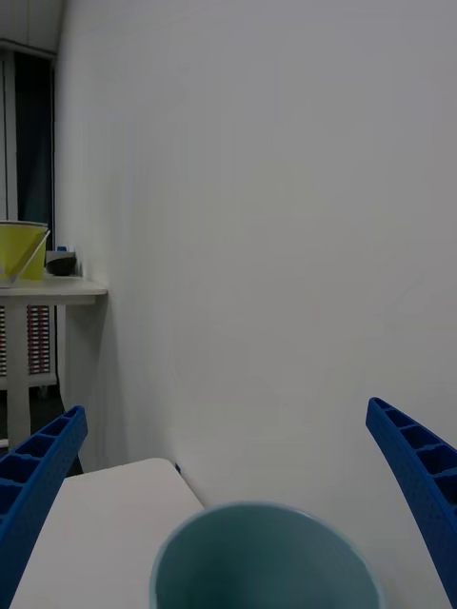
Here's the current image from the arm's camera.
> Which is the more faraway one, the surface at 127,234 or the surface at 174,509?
surface at 127,234
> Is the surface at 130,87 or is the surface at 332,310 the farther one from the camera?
surface at 130,87
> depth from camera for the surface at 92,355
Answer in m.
1.635
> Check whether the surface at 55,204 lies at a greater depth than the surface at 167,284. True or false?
True.
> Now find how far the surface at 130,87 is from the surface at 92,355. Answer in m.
1.060
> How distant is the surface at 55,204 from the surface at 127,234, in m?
2.136
